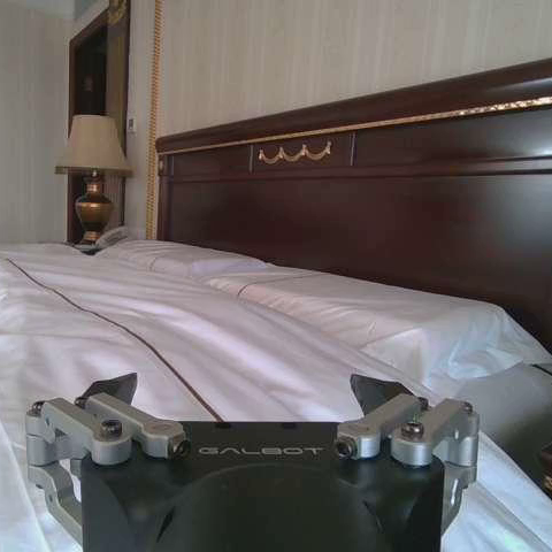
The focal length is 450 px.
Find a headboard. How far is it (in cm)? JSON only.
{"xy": [452, 186], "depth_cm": 107.6}
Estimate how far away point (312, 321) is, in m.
0.873
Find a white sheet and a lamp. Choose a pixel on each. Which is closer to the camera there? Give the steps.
White sheet: pixel (255, 365), depth ≈ 51.3 cm
Lamp: pixel (92, 154), depth ≈ 238.5 cm
Depths: 51.3 < 238.5
Answer: white sheet
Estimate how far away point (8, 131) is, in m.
3.362
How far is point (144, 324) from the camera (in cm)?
59.2
